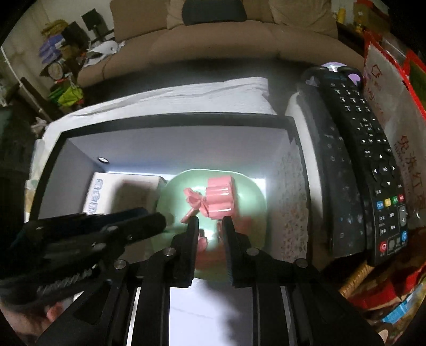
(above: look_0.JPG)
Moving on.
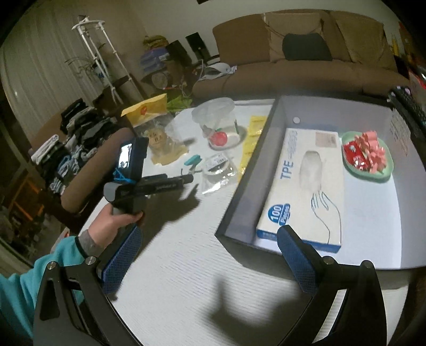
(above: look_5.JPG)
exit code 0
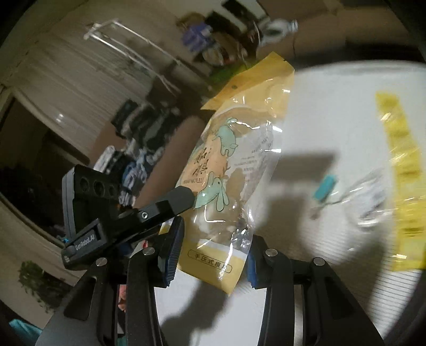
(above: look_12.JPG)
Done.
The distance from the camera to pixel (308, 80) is 12.4 inches.
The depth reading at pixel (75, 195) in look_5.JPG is 28.9 inches.
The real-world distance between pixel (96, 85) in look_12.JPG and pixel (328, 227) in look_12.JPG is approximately 67.7 inches.
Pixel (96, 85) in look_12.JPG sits 41.2 inches from the camera.
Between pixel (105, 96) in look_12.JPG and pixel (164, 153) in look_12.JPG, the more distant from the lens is pixel (105, 96) in look_12.JPG.
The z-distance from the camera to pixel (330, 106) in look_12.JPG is 9.6 inches.
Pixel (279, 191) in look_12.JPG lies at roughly 10.5 inches from the camera.
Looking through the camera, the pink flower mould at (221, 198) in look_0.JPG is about 6.6 inches away.
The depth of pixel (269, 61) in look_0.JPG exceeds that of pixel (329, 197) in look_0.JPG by 19.6 inches.
